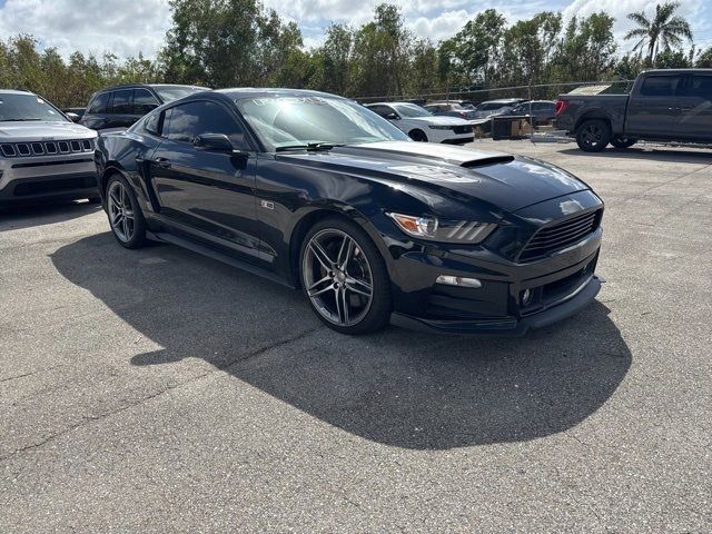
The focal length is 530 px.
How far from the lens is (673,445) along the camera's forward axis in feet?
7.57

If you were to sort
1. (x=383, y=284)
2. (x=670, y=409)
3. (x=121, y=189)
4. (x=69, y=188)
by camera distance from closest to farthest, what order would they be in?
(x=670, y=409) < (x=383, y=284) < (x=121, y=189) < (x=69, y=188)

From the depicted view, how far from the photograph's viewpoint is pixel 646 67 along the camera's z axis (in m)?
42.7

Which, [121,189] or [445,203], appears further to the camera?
[121,189]

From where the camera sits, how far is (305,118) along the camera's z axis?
423 cm

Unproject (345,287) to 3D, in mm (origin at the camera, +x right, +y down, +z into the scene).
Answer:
(-67, 131, 3391)

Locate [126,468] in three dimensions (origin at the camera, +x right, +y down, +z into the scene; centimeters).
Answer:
(-98, 86, 227)

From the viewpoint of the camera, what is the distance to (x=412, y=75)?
41.5m

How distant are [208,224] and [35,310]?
56.3 inches

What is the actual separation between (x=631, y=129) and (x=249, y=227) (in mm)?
11844

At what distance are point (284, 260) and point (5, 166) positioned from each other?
5.14 meters

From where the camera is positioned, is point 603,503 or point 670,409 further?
point 670,409

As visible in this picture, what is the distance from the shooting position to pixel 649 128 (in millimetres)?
12406

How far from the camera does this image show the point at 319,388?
2846 millimetres

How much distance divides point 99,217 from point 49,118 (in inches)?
92.5

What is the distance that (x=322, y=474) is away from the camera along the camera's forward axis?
2.21 metres

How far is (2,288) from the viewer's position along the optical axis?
452 centimetres

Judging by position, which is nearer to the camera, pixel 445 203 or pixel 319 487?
pixel 319 487

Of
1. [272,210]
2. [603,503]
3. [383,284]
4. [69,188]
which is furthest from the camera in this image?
[69,188]

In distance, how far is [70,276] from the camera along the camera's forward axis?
4.80 metres

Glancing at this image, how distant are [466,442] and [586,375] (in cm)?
94

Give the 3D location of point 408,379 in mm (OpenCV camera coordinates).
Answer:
(287, 613, 2896)

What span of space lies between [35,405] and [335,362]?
62.3 inches
